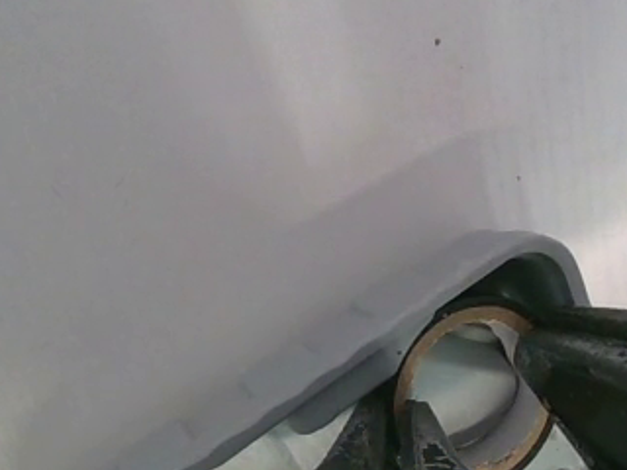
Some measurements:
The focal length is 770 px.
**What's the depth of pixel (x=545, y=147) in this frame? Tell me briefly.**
Relative to the camera, pixel (x=545, y=147) sits at a depth of 6.6 inches.

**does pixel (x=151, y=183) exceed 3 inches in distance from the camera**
Yes

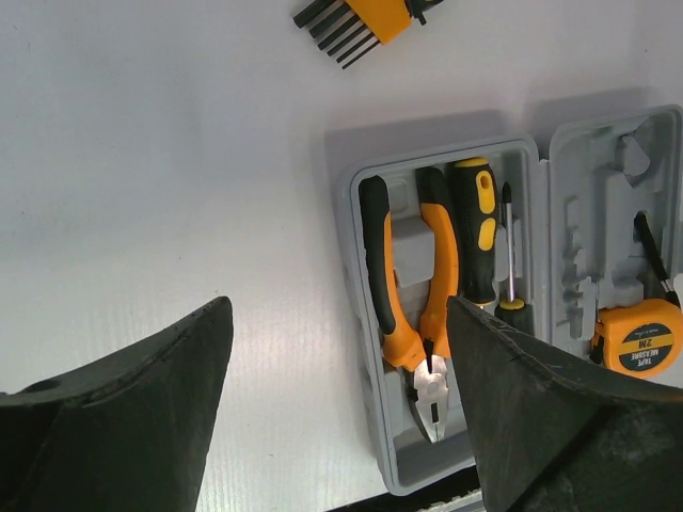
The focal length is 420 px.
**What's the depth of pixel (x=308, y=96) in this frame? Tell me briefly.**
Relative to the camera, pixel (x=308, y=96) sits at a depth of 7.8 inches.

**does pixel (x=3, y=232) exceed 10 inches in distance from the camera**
No

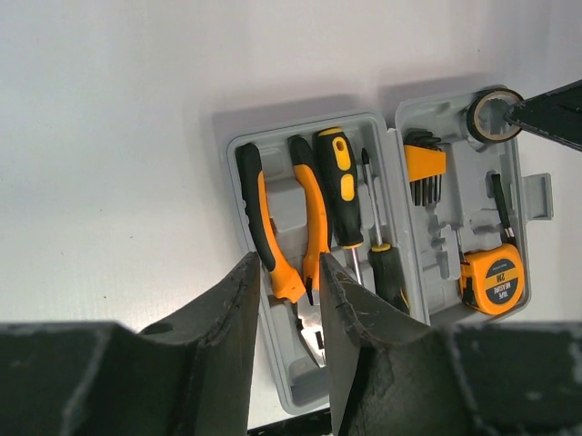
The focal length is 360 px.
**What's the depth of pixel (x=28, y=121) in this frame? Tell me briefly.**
Relative to the camera, pixel (x=28, y=121) sits at a depth of 7.7 inches.

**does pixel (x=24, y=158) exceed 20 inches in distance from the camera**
No

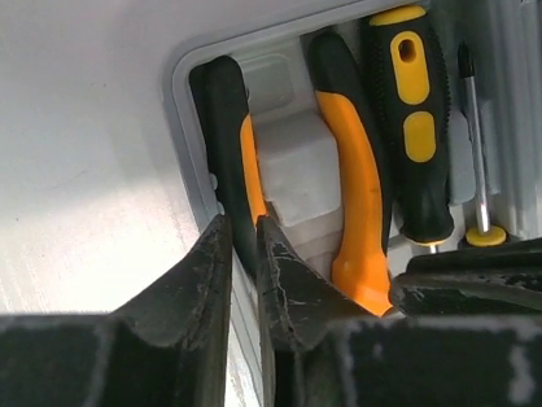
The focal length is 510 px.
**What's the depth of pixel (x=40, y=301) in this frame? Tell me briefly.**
Relative to the camera, pixel (x=40, y=301) sits at a depth of 7.1 inches.

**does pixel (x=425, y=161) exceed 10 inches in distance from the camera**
No

